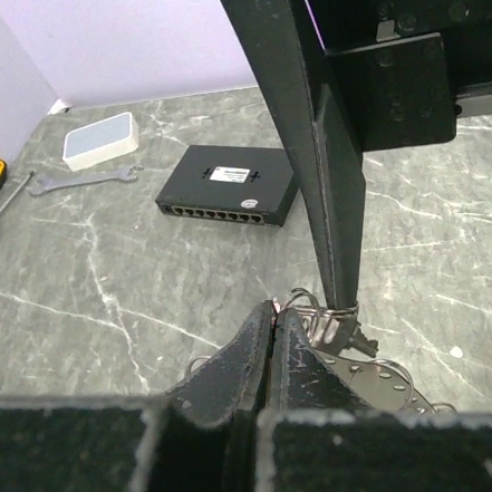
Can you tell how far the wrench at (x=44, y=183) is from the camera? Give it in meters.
0.684 meters.
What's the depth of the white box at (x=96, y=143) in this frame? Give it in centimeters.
68.3 centimeters.
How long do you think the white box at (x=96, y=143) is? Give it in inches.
4.4 inches.
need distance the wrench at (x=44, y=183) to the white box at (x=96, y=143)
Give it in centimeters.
9.5 centimeters.
